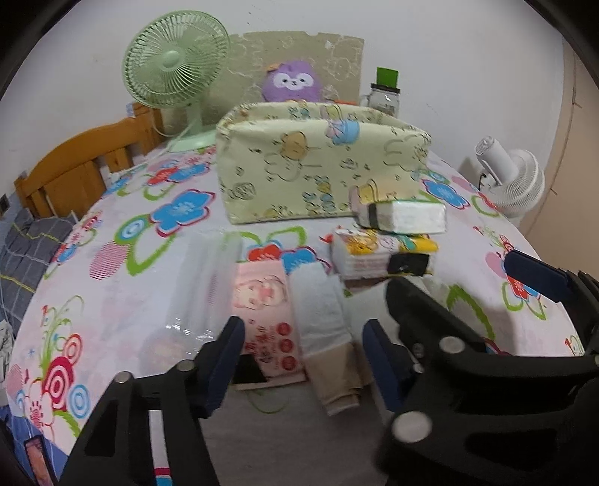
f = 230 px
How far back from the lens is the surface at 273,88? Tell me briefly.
41.5 centimetres, roughly.
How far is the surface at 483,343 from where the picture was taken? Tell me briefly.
Looks like 4.7 centimetres.
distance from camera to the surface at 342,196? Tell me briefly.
Looks like 21.0 centimetres.
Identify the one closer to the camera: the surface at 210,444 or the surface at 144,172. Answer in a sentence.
The surface at 210,444 is closer.
